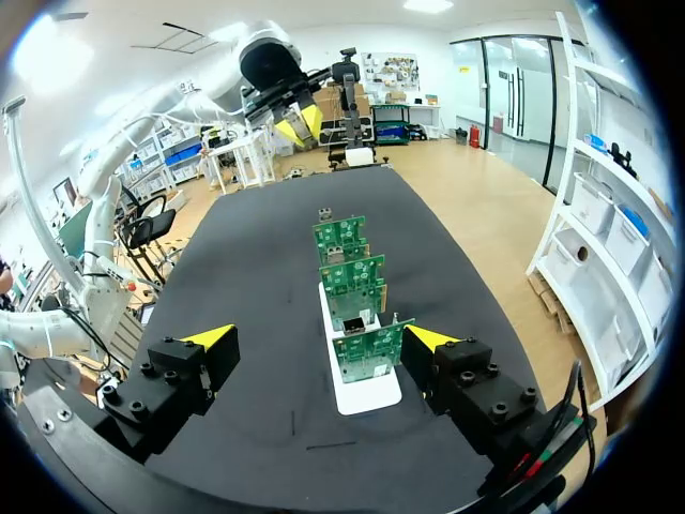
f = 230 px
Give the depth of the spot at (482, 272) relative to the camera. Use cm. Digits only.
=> 121.1
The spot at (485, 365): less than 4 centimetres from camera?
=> No.
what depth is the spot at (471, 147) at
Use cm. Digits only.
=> 317.6
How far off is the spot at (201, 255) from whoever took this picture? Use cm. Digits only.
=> 52.7
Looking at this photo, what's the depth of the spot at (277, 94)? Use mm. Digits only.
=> 255
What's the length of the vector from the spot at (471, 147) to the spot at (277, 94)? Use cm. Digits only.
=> 426.0
